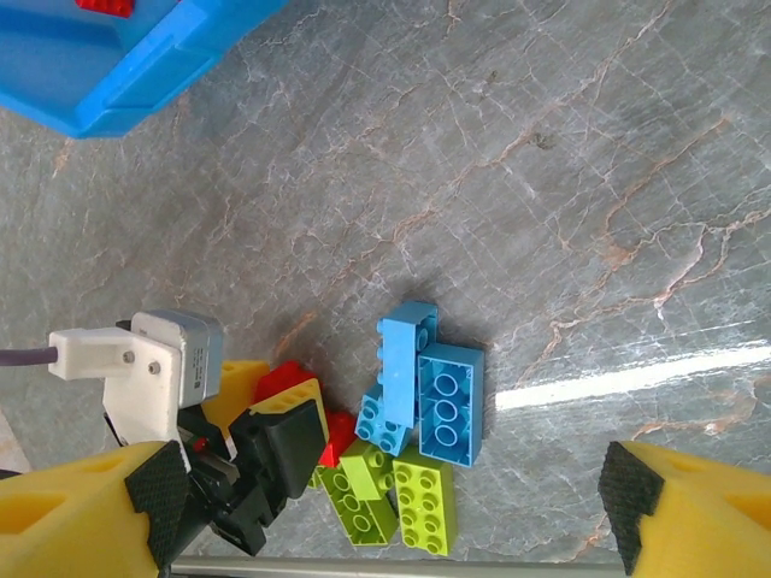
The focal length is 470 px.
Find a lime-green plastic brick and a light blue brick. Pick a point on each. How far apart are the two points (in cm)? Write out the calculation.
Lime-green plastic brick: at (424, 478), depth ≈ 28.2 cm
Light blue brick: at (451, 372), depth ≈ 25.3 cm
Offset across the image ≈ 7.1 cm
Depth offset = 28.2 - 25.3 = 2.9 cm
Distance = √(offset across the image² + depth offset²) = √(7.1² + 2.9²) = 7.7 cm
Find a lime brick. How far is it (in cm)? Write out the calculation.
Position in the image: (365, 464)
Edges: (357, 439), (381, 496)
Size in pixels = √((381 - 357)² + (496 - 439)²) = 62 px
Real size ≈ 3.7 cm
Depth = focal length × real size / size in pixels = 470 × 3.7 / 62 = 28.0 cm
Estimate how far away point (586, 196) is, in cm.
21.6
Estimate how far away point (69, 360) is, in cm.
20.1
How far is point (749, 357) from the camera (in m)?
0.203
